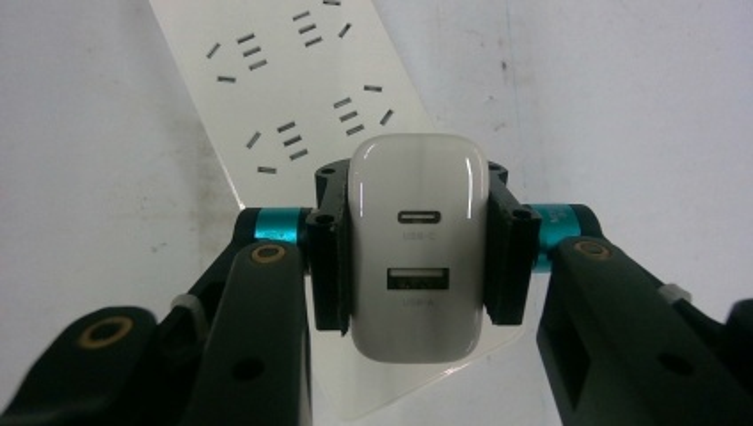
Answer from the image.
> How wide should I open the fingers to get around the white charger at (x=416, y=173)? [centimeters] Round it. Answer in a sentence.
To grasp the white charger at (x=416, y=173), the gripper must open about 3 centimeters.
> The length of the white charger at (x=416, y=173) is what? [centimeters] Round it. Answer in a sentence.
The physical length of the white charger at (x=416, y=173) comes to roughly 6 centimeters.
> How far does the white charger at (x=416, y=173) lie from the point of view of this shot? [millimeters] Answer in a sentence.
The white charger at (x=416, y=173) lies at roughly 92 millimeters from the camera.
